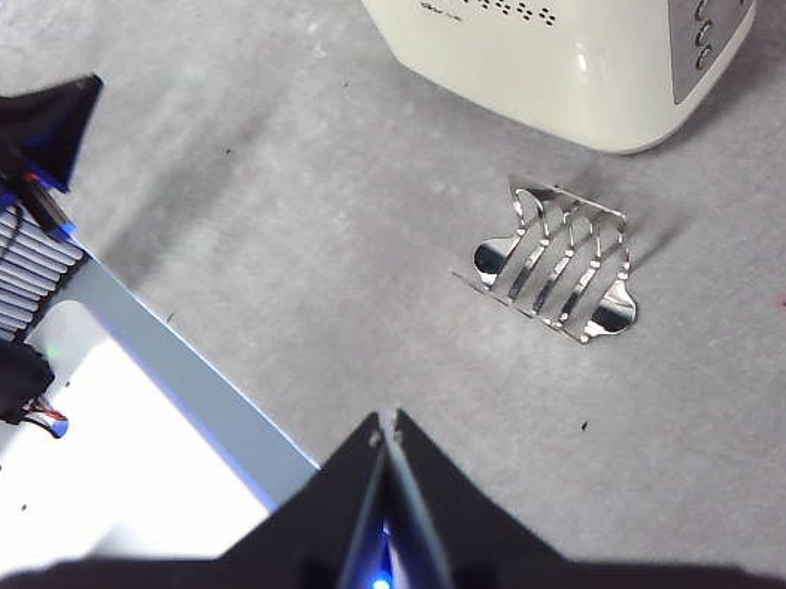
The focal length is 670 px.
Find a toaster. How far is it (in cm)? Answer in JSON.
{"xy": [595, 43], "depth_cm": 33.6}
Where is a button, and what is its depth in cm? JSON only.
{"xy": [701, 11], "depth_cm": 34.5}
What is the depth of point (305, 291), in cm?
51.6
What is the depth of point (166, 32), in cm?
68.1
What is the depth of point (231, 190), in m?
0.578
